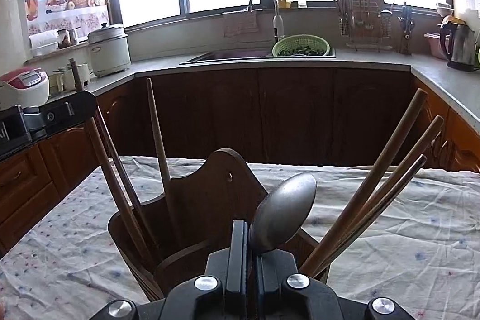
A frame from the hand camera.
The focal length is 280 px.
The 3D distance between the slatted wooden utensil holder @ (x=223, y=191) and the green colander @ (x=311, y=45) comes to 142.7 centimetres.
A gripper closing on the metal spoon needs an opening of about 1.8 centimetres.
